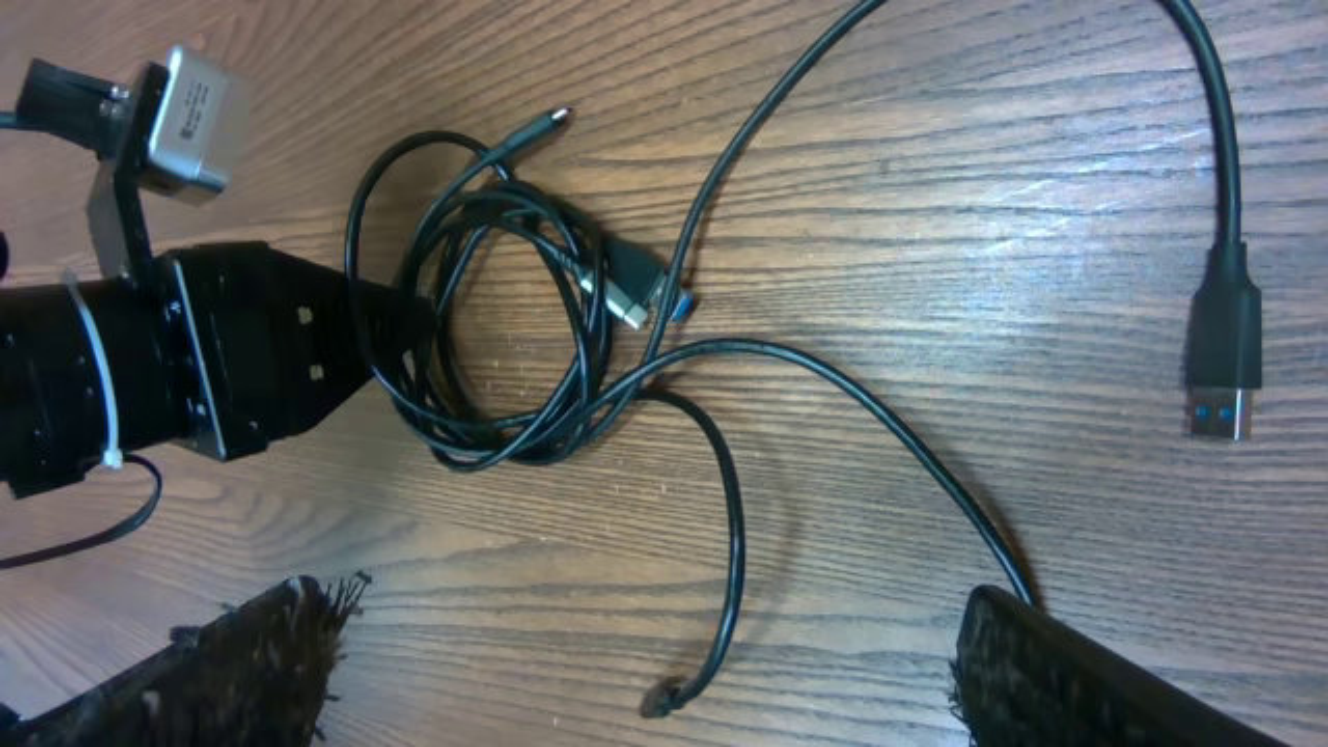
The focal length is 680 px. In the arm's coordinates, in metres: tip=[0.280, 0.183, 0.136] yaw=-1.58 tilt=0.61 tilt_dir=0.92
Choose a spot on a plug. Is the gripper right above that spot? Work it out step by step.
Plug: pixel (1225, 353)
Where the gripper would land: (876, 447)
Gap right in the image ≈ 0.088 m
Gap up in the image ≈ 0.034 m
Image right, in the arm's axes = (cos(yaw), sin(yaw)) = (cos(-1.58), sin(-1.58)) = (-0.009, -1.000)
Image up, in the arm's axes = (-sin(yaw), cos(yaw)) = (1.000, -0.009)
Move = gap right * image right + gap up * image up = 0.088 * (-0.009, -1.000) + 0.034 * (1.000, -0.009) = (0.033, -0.088) m
Goal = tip + move = (0.280, 0.183) + (0.033, -0.088) = (0.313, 0.095) m
Length of the move = sqrt(0.033^2 + (-0.088)^2) = 0.094 m
Lined up (within 0.02 m)? 0.094 >= 0.02, so no
